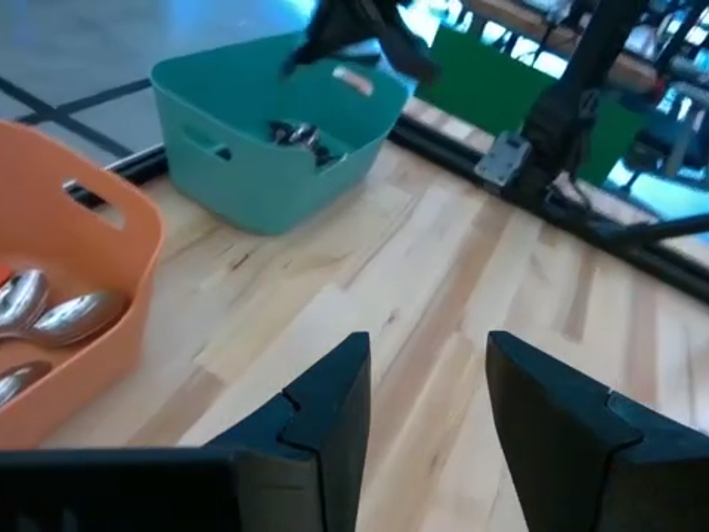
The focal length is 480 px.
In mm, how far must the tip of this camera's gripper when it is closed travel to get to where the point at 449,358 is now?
357

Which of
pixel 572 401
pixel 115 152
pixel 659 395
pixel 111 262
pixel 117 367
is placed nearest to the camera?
pixel 572 401

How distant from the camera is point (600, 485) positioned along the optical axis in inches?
2.32

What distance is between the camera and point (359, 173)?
59.4 centimetres

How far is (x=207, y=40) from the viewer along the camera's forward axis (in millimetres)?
2733

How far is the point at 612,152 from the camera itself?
1.86 meters

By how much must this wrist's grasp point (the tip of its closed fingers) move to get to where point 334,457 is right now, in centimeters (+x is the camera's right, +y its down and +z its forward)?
(-2.0, 0.6, -4.2)

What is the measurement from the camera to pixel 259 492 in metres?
0.04

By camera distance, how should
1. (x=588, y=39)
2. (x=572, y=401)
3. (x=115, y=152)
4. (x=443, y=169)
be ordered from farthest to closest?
(x=115, y=152) > (x=443, y=169) > (x=588, y=39) > (x=572, y=401)

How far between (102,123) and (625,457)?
220.5 centimetres

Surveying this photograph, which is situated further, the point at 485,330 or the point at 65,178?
the point at 485,330

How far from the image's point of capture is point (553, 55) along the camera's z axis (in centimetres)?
169.6

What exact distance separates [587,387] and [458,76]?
191.8cm

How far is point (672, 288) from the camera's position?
638mm

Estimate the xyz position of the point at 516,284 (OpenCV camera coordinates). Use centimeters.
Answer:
(19.3, 2.2, 55.7)

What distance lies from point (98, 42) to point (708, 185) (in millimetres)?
2929

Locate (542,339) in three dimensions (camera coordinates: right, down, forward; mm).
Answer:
(203, 79, 501)

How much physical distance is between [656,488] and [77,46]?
2819 millimetres

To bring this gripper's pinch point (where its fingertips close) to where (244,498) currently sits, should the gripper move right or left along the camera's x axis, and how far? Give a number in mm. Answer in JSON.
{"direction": "left", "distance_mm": 26}

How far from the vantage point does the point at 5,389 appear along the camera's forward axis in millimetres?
318

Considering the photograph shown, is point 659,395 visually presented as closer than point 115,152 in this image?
Yes

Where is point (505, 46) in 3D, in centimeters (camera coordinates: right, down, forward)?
(56.4, -81.5, 174.5)

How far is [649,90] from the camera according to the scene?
70.58 inches

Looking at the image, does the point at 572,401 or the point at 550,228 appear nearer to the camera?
the point at 572,401

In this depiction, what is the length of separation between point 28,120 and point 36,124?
0.04 metres

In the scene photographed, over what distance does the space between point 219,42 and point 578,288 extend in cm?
275.5

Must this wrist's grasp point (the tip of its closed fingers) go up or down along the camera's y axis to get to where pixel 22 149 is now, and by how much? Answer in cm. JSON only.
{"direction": "up", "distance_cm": 10.2}
